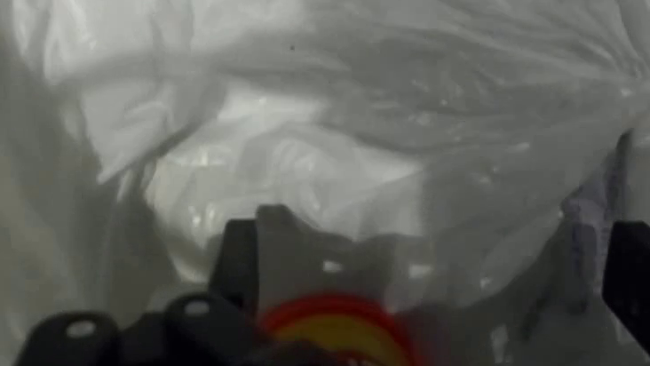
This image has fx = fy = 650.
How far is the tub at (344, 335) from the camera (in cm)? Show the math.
Real span ≈ 4.1 cm
Edge pixels: (283, 302), (418, 362)
Span in the image = sqrt((418 - 283)^2 + (362 - 302)^2) = 148 px
Depth = focal length * real span / span in the image = 650 * 4.1 / 148 = 18.0 cm
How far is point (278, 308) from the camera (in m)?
0.177
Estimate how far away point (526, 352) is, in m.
0.186
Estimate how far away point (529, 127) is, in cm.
16.8
